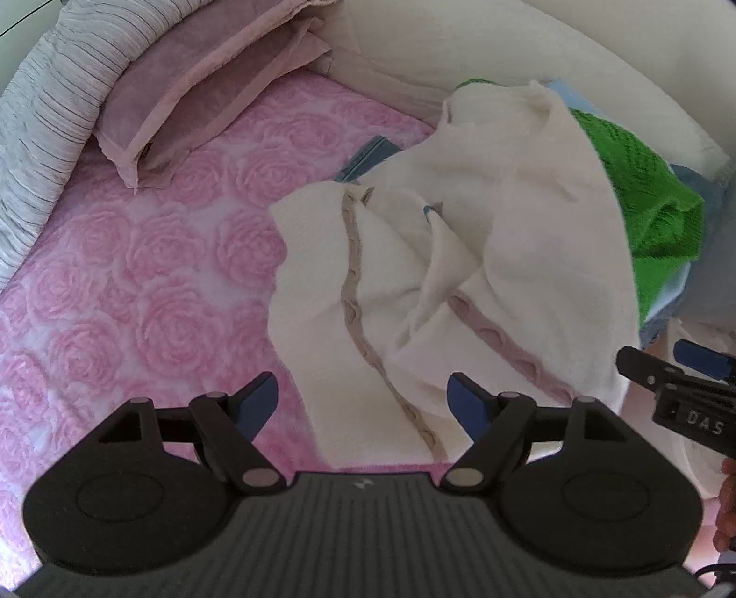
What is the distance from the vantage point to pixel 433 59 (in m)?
0.47

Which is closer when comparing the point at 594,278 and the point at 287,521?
the point at 287,521

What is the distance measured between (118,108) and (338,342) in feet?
1.57

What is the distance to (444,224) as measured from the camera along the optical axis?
27.1 centimetres

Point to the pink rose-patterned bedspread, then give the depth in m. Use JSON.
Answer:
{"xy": [137, 285], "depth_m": 0.401}

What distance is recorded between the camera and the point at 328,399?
36.6 centimetres

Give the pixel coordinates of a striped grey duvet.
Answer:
(48, 112)

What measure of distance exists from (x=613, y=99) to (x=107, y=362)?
802mm

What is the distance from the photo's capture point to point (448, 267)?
0.26 m

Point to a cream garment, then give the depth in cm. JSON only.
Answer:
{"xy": [464, 257], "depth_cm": 26.4}

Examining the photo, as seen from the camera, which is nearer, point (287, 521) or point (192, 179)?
point (287, 521)

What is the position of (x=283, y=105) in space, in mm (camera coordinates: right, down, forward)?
(-153, -353, 555)

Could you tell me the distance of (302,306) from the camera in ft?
1.09

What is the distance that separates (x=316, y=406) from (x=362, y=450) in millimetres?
70

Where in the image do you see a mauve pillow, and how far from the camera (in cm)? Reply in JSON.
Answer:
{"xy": [197, 93], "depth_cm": 44.6}

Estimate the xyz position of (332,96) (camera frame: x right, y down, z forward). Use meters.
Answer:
(-0.066, -0.380, 0.577)

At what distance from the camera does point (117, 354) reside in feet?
1.18

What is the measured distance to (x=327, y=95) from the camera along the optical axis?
1.895 feet

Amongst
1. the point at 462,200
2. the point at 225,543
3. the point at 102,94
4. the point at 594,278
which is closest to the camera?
the point at 225,543

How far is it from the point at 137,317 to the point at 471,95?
1.586 ft

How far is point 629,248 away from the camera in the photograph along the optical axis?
0.24m
